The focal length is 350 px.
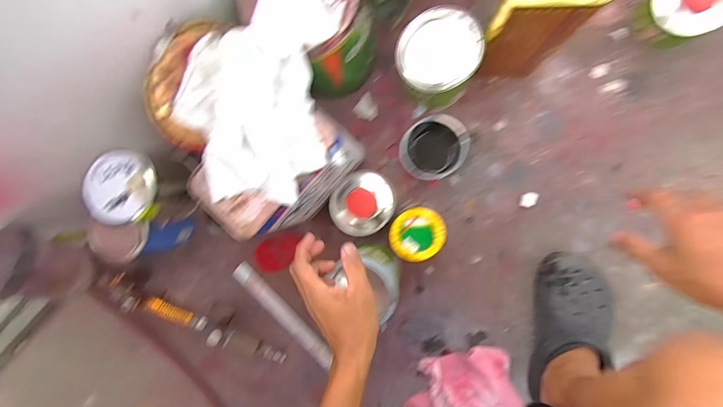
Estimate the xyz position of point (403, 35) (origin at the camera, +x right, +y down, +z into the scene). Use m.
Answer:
(0.059, -0.237, 0.494)

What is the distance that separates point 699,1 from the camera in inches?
19.30

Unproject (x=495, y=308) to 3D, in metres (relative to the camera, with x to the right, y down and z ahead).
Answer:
(0.233, 0.182, 0.609)

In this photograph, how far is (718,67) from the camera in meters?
0.542

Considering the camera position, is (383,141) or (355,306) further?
(383,141)

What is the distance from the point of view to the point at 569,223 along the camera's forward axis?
589mm

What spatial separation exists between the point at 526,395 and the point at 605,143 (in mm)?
443

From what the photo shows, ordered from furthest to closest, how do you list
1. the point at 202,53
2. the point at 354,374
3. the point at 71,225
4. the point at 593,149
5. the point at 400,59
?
the point at 71,225
the point at 593,149
the point at 400,59
the point at 202,53
the point at 354,374

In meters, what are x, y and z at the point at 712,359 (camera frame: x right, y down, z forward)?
(0.189, 0.084, 0.189)

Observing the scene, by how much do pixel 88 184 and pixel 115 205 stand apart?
0.138ft

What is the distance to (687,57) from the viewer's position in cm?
53.8

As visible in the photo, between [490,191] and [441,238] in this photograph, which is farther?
[490,191]

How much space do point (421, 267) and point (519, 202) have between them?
201 mm

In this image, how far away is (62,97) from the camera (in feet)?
1.931

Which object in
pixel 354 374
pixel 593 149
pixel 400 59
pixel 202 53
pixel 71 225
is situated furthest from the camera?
pixel 71 225

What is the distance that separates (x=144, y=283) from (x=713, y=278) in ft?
2.719

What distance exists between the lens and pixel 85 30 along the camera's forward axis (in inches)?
25.59

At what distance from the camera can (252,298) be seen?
2.199 ft

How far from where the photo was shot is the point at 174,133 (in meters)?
0.462

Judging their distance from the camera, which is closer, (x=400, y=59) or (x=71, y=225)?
(x=400, y=59)

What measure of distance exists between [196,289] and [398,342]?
412 millimetres

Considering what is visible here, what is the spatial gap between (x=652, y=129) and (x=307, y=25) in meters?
0.556

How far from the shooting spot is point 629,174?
1.866 ft
